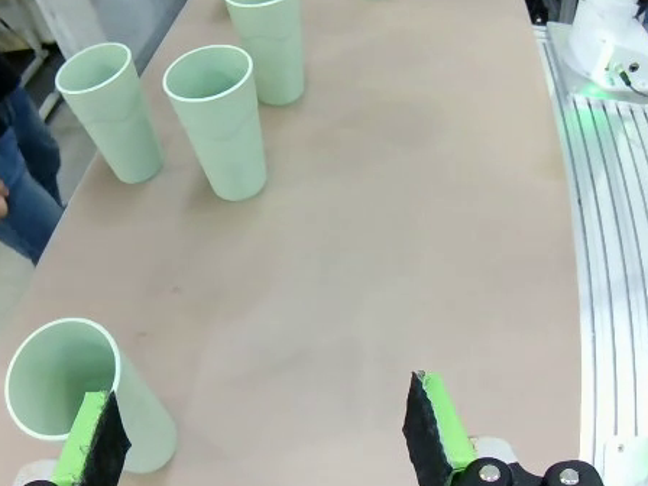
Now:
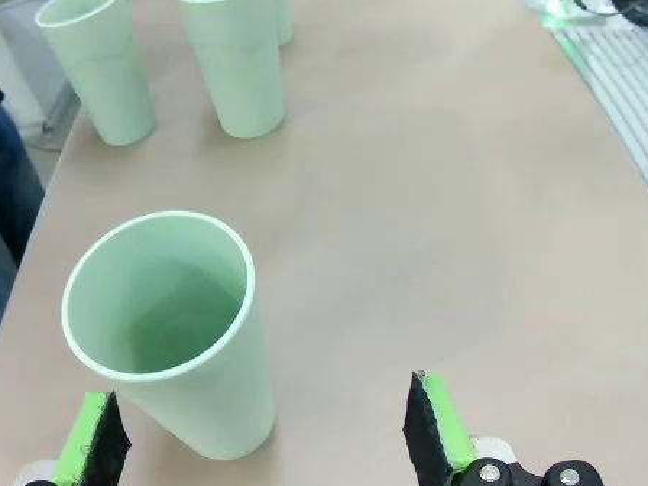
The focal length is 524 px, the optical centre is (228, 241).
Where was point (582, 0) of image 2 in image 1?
[629, 74]
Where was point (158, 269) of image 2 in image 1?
[85, 348]
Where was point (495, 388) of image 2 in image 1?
[346, 475]
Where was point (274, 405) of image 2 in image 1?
[173, 441]
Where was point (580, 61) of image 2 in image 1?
[609, 141]
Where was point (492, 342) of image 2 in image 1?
[359, 436]
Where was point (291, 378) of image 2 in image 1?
[196, 422]
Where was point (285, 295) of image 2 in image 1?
[213, 354]
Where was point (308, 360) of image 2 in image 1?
[213, 412]
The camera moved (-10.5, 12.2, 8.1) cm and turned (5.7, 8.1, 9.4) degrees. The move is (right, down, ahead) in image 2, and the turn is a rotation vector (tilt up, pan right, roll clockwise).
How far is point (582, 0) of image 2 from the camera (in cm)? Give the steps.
Same point in image 1: (629, 74)
Lens distortion: too large to triangulate
Estimated depth: about 76.7 cm
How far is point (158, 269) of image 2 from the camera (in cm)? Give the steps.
Same point in image 1: (85, 348)
Lens distortion: small
Without the rotation = (85, 348) rotated by (-5.7, -8.1, -9.4) degrees = (22, 441)
Shift in y = 441 - 269 = 172 px
Pixels from centre = 441 - 241 = 200 px
Depth = (focal length * move down - pixels from centre * move ahead) / shift = (524 * 12.2 - 200 * 8.1) / 172 = (6392.8 - 1620) / 172 = 4772.8 / 172 = 27.7 cm
